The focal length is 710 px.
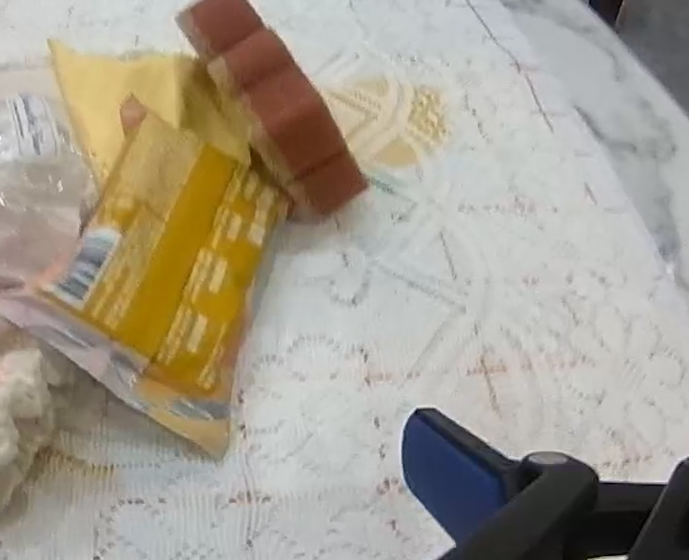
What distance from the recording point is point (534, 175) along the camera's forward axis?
380 millimetres

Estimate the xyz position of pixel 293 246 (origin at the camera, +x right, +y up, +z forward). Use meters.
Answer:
(-0.022, 0.015, 0.313)

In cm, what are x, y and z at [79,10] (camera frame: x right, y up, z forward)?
(-17.2, 18.1, 43.1)

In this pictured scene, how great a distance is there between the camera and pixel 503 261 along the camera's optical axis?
329 mm

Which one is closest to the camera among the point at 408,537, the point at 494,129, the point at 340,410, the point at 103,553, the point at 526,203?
the point at 103,553

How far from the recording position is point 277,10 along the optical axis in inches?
18.23

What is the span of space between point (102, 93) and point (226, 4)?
0.083 m

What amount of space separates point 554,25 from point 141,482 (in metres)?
0.462

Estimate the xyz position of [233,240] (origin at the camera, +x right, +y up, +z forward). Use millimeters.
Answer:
(-42, 15, 270)

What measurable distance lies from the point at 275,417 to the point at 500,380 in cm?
9.3

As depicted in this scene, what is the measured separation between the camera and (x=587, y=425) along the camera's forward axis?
0.900ft

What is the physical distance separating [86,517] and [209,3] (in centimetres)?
22.8

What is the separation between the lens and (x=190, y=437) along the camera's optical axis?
0.760 ft

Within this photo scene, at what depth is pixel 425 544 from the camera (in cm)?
23.0

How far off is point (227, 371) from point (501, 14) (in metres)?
0.391

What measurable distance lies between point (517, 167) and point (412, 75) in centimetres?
9.3

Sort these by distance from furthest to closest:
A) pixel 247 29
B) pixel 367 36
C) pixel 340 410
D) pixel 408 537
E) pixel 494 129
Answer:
pixel 367 36 → pixel 494 129 → pixel 247 29 → pixel 340 410 → pixel 408 537

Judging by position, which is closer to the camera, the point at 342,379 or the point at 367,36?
the point at 342,379

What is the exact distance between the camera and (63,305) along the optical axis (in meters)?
0.217

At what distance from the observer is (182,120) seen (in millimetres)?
318

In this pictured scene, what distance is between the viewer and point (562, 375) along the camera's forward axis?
0.949ft

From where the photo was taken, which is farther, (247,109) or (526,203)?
(526,203)

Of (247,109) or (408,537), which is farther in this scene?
(247,109)
